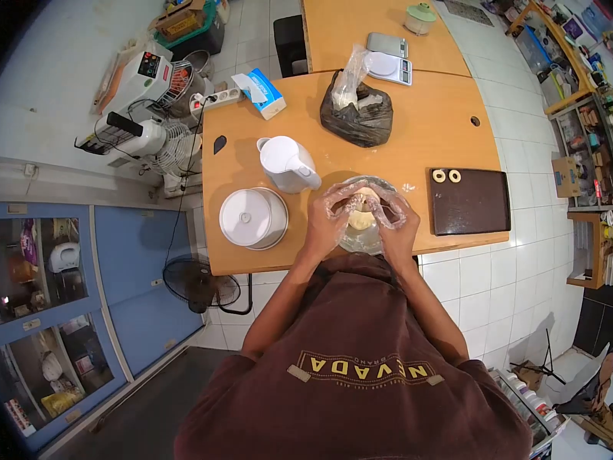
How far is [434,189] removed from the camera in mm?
729

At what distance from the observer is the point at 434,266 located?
1.421 metres

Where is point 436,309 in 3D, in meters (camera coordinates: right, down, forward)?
(0.231, 0.142, 0.358)

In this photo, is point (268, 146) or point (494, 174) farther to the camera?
point (494, 174)

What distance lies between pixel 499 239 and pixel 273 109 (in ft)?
3.236

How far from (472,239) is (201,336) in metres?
1.802

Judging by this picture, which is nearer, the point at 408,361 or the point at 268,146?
the point at 408,361

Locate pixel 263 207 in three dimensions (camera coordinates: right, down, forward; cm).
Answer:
(-12.4, -6.6, 67.0)

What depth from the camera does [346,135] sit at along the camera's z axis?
29.62 inches

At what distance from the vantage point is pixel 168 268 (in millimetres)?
1224

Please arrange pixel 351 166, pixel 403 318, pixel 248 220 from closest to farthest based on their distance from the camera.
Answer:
1. pixel 403 318
2. pixel 248 220
3. pixel 351 166

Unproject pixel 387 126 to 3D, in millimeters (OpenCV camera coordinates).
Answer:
(255, -337, 674)

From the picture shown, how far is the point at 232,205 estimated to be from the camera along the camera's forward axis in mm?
685

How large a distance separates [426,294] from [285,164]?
0.441 m

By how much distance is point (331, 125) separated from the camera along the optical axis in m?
0.744

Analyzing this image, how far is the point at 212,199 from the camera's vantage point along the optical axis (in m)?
0.827

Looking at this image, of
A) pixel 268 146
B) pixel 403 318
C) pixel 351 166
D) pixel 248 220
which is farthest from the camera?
pixel 351 166

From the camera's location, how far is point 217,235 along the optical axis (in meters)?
0.803

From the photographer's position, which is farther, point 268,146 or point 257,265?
point 257,265

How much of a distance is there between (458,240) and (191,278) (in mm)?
1375

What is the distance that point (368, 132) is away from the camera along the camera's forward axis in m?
0.690

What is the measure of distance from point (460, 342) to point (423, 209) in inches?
19.86

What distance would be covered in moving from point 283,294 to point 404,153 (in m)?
0.639
